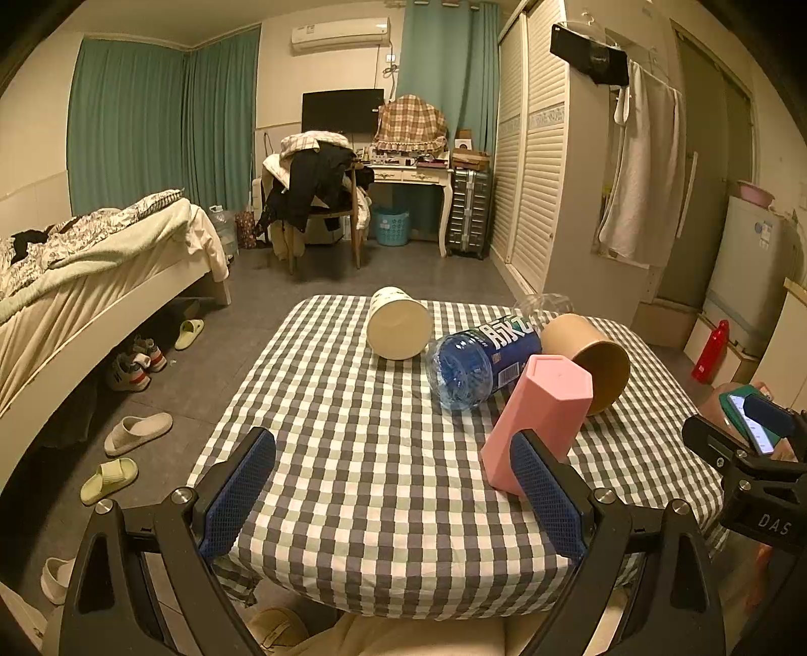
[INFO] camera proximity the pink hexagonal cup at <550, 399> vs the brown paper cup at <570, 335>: the pink hexagonal cup
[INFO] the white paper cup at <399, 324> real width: 7.0 cm
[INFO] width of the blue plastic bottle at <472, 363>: 5.9 cm
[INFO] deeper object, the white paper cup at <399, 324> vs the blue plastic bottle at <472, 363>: the white paper cup
